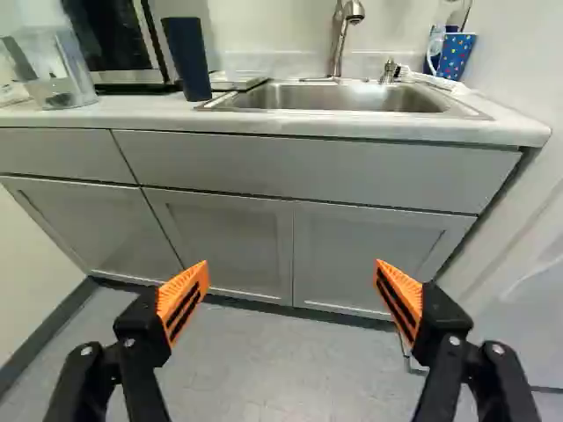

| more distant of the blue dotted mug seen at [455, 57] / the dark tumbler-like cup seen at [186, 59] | the blue dotted mug |
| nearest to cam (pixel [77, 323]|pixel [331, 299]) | pixel [331, 299] |
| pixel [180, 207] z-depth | 65.6 cm |
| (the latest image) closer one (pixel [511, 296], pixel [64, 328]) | pixel [511, 296] |
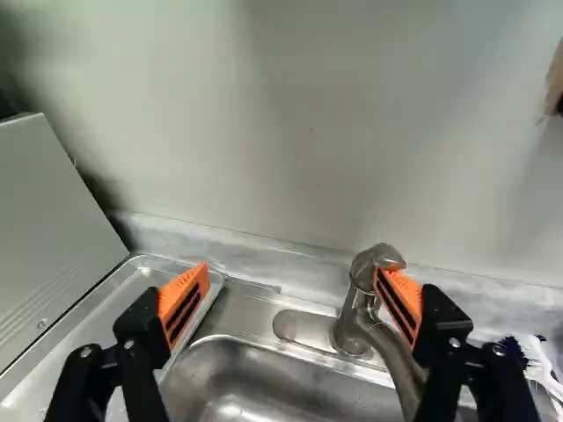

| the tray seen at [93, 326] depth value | 36.7 cm |
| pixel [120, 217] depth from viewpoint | 47.4 cm |
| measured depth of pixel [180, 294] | 13.6 cm |
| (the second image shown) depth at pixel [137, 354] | 9.8 cm |
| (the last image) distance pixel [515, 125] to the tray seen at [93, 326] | 67.9 cm |
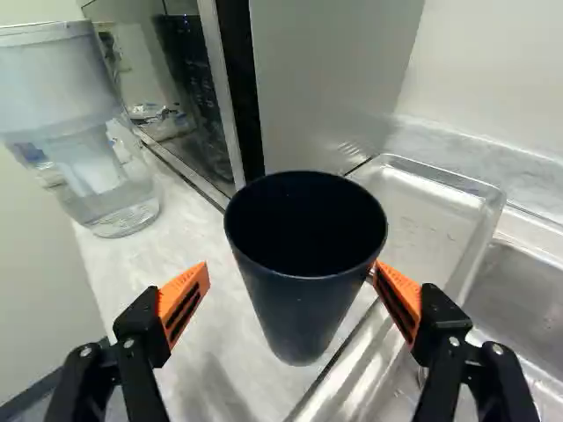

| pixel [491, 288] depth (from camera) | 35.5 cm |
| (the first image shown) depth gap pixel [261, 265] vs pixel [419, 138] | 34.9 cm |
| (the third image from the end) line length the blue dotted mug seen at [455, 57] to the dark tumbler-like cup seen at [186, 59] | 79.2 cm |
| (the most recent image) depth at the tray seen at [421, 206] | 38.1 cm |
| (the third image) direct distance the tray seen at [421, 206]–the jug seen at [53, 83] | 52.1 cm |
